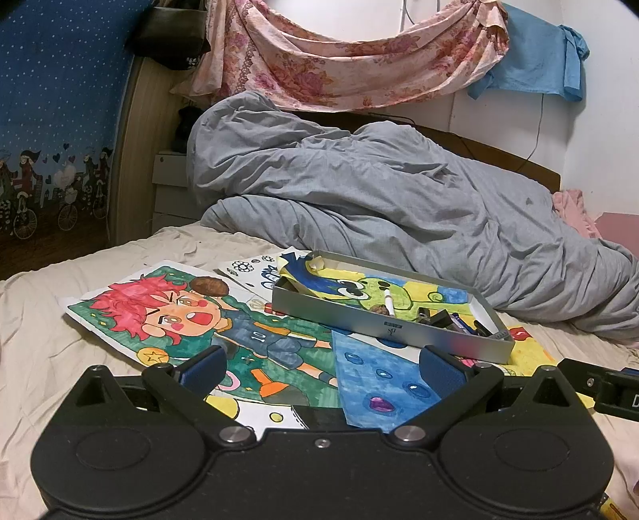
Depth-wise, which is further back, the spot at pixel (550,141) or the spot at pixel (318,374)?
The spot at pixel (550,141)
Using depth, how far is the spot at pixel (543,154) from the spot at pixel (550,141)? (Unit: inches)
4.3 in
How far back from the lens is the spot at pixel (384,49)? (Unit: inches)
39.4 in
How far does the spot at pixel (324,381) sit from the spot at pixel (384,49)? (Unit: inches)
52.1 in
